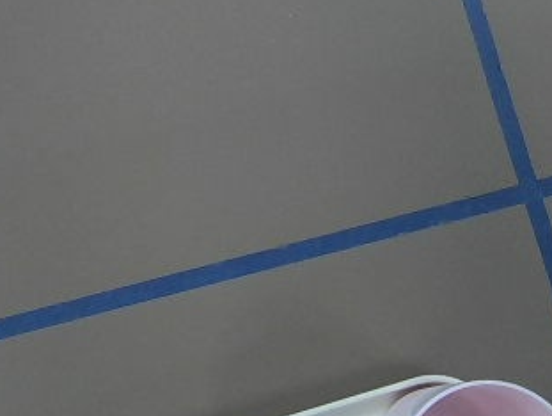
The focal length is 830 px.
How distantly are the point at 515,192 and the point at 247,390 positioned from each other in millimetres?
171

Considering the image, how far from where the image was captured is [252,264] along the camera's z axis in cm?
41.8

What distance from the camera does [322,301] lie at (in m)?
0.418

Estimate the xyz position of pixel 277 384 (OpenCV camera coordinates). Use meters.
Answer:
(0.001, 0.087, 0.411)

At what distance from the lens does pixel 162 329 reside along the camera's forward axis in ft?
1.344

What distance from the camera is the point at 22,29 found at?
421 millimetres

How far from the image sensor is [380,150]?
1.413 ft

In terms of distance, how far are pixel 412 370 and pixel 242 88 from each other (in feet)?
0.548

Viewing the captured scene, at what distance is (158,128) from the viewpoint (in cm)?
42.2

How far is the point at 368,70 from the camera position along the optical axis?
0.436 m

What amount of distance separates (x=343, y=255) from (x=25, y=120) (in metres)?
0.176

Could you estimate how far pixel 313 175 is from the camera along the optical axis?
1.397 feet

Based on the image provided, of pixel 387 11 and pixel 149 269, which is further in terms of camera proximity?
pixel 387 11

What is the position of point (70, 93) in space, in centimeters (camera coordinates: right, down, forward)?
(-10.6, -5.9, 42.0)

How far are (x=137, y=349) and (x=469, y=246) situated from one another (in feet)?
0.577

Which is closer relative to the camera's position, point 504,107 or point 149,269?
point 149,269

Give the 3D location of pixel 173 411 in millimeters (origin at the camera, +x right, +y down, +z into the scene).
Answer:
(-50, 99, 405)

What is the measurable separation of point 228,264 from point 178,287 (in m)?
0.027

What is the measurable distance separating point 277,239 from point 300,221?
0.59 inches

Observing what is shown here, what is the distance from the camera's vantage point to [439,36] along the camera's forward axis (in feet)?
1.448

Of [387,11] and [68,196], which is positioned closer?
[68,196]
